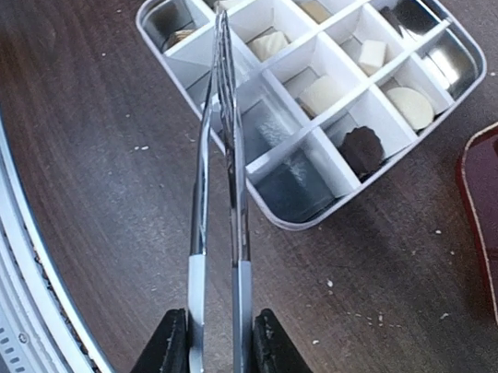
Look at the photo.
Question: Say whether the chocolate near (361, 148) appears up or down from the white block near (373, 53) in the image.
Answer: down

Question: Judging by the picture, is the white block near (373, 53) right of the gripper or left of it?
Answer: right

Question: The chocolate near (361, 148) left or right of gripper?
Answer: right

